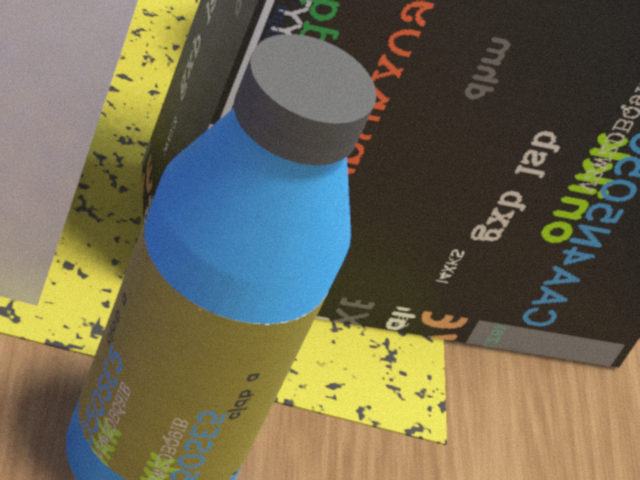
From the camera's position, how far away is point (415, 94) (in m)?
0.473

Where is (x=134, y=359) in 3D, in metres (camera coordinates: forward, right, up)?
(0.426, -0.046, -0.030)

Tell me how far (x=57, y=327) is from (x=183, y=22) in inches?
6.46

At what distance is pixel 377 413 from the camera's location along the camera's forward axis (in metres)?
0.516

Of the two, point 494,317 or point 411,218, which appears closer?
point 411,218

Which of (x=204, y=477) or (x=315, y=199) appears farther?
(x=204, y=477)

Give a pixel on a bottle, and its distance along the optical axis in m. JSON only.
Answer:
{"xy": [226, 274], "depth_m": 0.396}

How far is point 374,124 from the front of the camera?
0.479m

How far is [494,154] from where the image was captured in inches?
19.36

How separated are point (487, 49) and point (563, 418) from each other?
13.8 cm

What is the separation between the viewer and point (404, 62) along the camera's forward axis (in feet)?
1.523

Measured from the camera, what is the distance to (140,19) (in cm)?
61.4

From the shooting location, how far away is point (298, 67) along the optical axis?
15.20 inches

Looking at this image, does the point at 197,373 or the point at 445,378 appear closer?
the point at 197,373

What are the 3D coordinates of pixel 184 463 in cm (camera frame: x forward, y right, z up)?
(44.2, -3.5, -5.8)

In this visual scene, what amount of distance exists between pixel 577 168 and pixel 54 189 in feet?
0.497

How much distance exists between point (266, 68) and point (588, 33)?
0.119 m

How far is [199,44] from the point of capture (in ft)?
1.655
